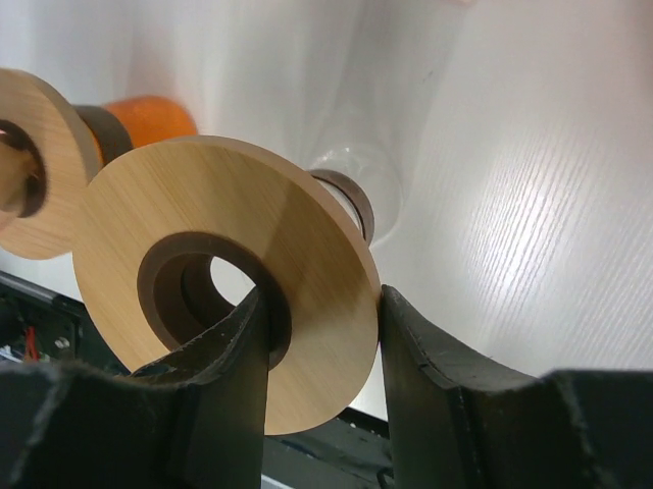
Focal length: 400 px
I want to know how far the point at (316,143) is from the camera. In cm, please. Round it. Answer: The depth is 33cm.
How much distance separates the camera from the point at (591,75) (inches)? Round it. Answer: The point at (591,75) sits about 10in away.
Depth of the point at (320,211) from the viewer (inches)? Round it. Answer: Depth: 5in.
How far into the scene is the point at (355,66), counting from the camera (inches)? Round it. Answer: 12in.
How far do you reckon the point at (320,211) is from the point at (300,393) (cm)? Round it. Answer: Best guess: 7cm.
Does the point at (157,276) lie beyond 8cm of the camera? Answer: yep
